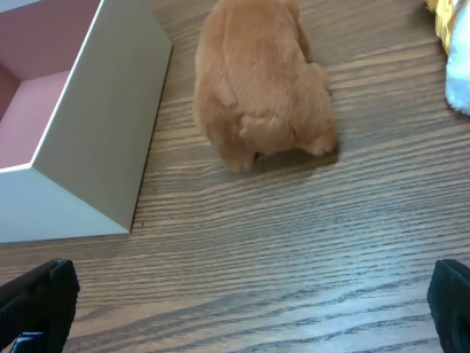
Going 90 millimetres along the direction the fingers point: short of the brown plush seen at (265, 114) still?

yes

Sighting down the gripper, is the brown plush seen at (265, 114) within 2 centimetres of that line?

yes

